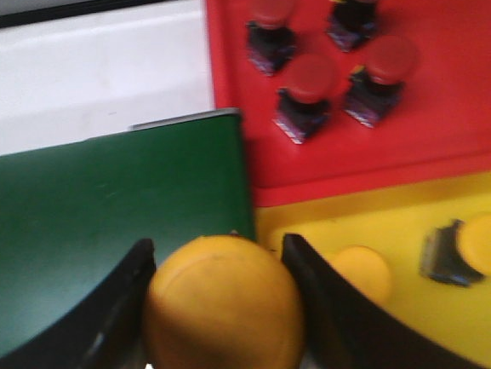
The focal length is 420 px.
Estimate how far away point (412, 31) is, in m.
0.385
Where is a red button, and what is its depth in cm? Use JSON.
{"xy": [272, 4], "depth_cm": 32.2}
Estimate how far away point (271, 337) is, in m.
0.084
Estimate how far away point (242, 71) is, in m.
0.388
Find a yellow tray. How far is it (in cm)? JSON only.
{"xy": [390, 220], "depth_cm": 32.3}
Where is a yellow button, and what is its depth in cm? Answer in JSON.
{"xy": [475, 233], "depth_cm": 24.4}
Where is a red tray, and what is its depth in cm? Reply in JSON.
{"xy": [435, 136], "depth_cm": 34.4}
